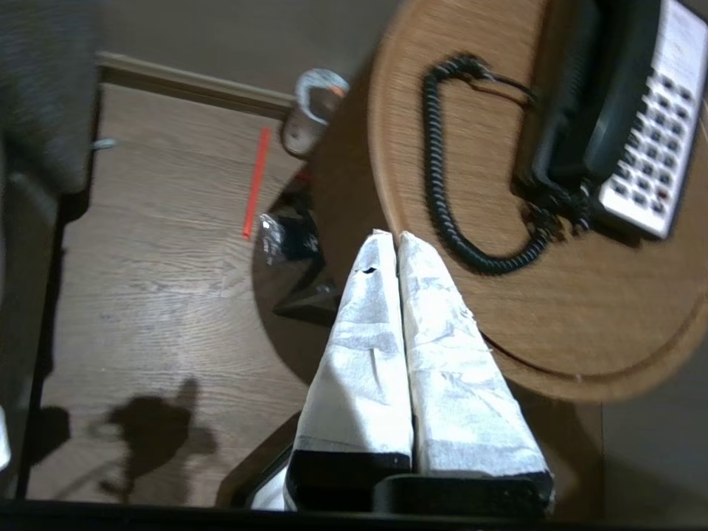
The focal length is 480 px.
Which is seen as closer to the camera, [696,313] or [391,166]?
[391,166]

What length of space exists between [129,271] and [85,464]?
322 mm

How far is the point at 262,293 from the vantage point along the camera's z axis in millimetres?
904

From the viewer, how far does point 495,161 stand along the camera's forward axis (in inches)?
15.58

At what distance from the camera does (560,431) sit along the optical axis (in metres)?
1.117

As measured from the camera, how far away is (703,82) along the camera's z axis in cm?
42.2

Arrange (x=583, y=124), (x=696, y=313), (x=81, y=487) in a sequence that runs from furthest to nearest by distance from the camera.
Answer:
(x=81, y=487)
(x=696, y=313)
(x=583, y=124)

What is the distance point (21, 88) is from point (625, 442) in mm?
1244

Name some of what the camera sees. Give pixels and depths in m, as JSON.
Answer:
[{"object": "floor", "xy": [158, 243], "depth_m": 0.853}]

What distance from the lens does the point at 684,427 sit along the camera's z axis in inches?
37.24

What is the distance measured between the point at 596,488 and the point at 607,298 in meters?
0.931

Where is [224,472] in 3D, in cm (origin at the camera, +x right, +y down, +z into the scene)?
(-22.7, 36.4, 83.1)

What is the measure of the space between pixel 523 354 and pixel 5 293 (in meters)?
0.526

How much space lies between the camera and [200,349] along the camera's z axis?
2.783 feet

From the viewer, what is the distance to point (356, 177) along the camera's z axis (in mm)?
374

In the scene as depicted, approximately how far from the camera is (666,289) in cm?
44.6

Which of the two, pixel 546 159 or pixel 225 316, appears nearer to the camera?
pixel 546 159

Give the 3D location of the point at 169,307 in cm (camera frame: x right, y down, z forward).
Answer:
(-32.7, 7.5, 84.2)
